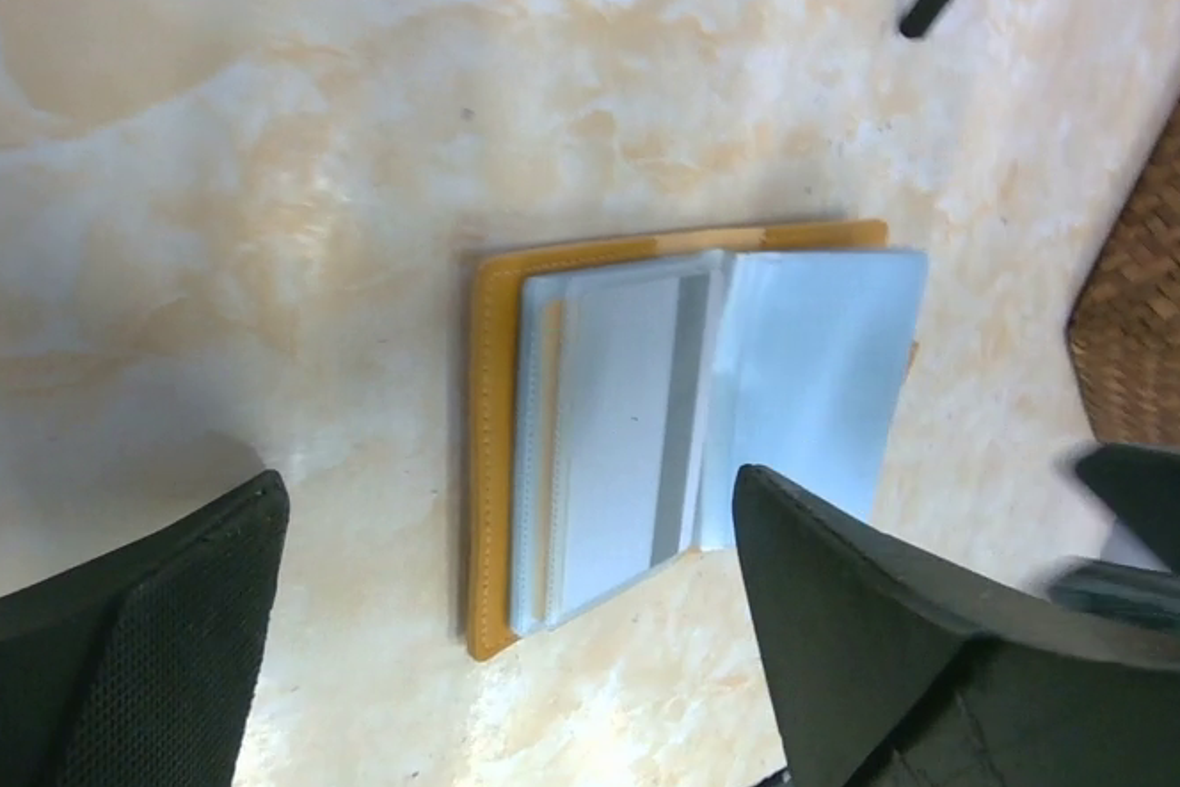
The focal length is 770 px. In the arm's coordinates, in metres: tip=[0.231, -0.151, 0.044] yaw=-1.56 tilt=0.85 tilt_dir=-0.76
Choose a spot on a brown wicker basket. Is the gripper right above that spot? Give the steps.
Brown wicker basket: at (1164, 310)
Going straight down, the gripper lands at: (424, 437)
Error right in the picture ≈ 0.420 m
Error up in the picture ≈ -0.016 m (as if seen from straight overhead; perspective puts the point's pixel above the landing spot)
Picture right, in the arm's axes = (cos(yaw), sin(yaw)) = (cos(-1.56), sin(-1.56)) = (0.011, -1.000)
Picture up, in the arm's axes = (-sin(yaw), cos(yaw)) = (1.000, 0.011)
Move = error right × picture right + error up × picture up = 0.420 × (0.011, -1.000) + (-0.016) × (1.000, 0.011) = (-0.011, -0.420) m
Goal = tip + move = (0.231, -0.151) + (-0.011, -0.420) = (0.220, -0.571) m
Length of the move = √((-0.011)² + (-0.420)²) = 0.420 m
Lined up (within 0.02 m)? 0.420 ≥ 0.02, so no
